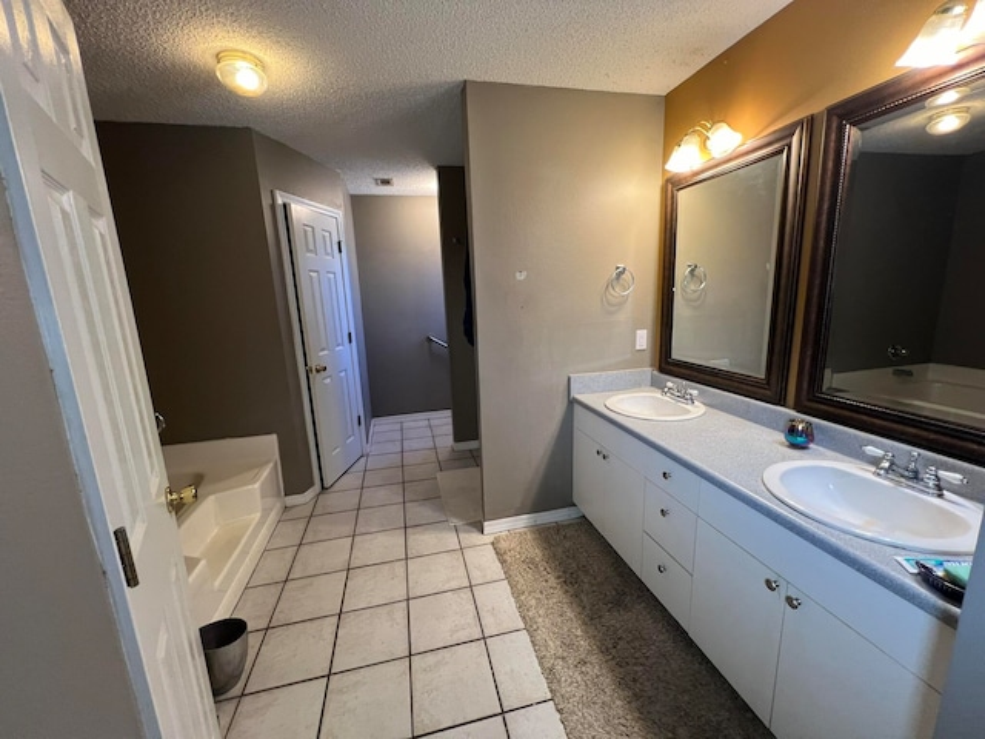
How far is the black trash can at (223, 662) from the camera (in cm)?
146.1
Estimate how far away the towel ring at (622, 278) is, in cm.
228.3
